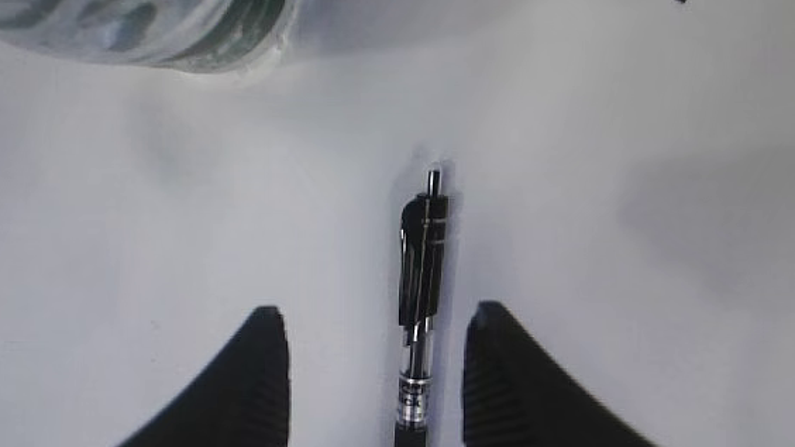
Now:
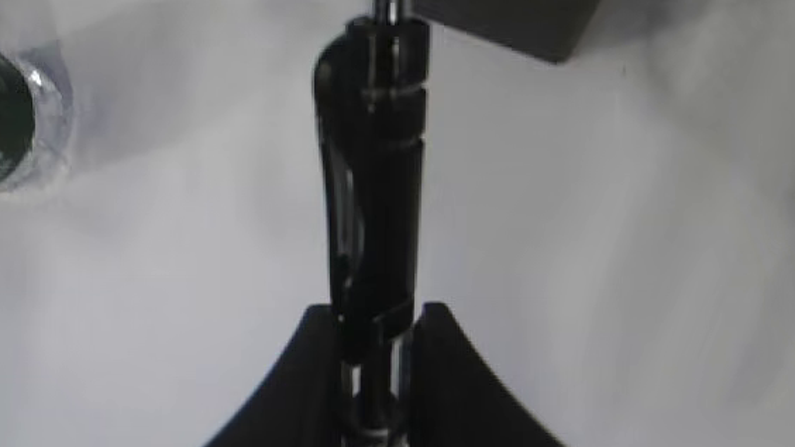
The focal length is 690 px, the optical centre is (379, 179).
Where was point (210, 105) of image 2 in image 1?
[477, 2]
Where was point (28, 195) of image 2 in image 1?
[223, 79]
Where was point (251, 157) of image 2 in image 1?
[519, 75]
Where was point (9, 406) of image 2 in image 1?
[172, 326]
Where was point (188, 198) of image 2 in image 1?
[431, 112]
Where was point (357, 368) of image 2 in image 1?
moved
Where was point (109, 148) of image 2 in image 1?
[336, 37]
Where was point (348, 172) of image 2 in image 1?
moved
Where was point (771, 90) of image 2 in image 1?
out of view
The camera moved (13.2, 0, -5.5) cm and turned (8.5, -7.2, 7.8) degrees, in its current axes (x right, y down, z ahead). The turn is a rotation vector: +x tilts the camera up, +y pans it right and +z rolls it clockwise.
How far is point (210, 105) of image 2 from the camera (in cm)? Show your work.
In image 1: (477, 2)
Lens distortion: small
With the camera's turn undone = (477, 2) rotated by (-8.5, 7.2, -7.8) degrees = (545, 87)
Shift in x = 545 - 210 = 335 px
Pixels from centre = 545 - 379 = 166 px
Depth = (focal length * move right - pixels from centre * move ahead) / shift = (690 * 13.2 - 166 * (-5.5)) / 335 = (9108 - (-913)) / 335 = 10021 / 335 = 29.9 cm
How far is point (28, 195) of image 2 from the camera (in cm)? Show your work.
In image 1: (223, 79)
Lens distortion: small
With the camera's turn undone = (223, 79) rotated by (-8.5, 7.2, -7.8) degrees = (308, 198)
Shift in x = 308 - 28 = 280 px
Pixels from centre = 308 - 379 = -71 px
Depth = (focal length * move right - pixels from centre * move ahead) / shift = (690 * 13.2 - (-71) * (-5.5)) / 280 = (9108 - 390.5) / 280 = 8717.5 / 280 = 31.1 cm
